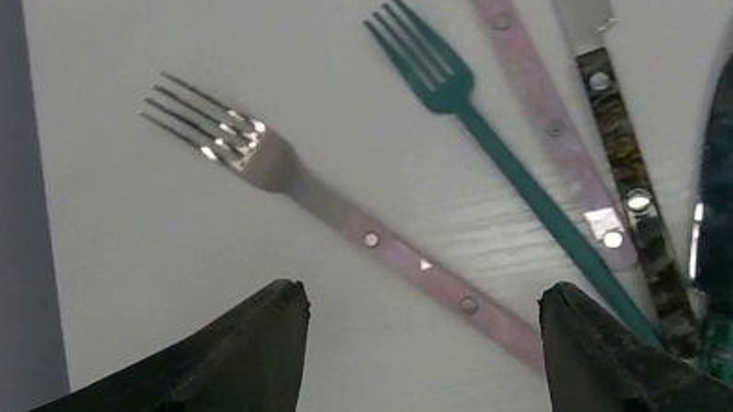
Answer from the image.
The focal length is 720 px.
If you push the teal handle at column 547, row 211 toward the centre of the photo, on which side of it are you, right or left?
Right
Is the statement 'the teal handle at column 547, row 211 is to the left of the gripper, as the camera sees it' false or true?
False
